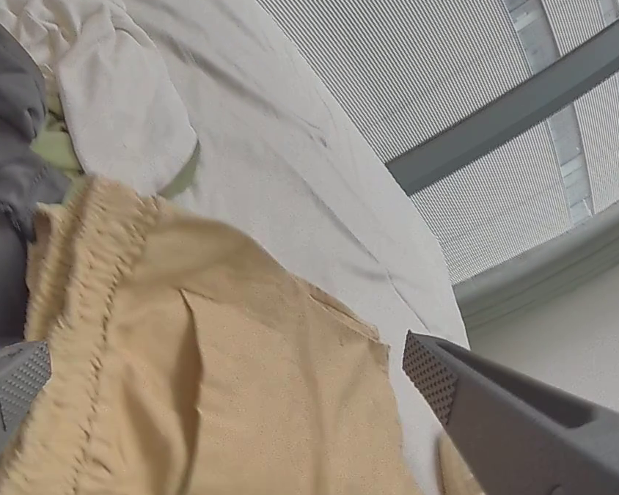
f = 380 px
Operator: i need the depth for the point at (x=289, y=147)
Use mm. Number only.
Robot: 541
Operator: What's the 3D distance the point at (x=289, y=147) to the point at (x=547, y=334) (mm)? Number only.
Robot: 1941
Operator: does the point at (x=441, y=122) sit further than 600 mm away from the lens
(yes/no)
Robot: Yes
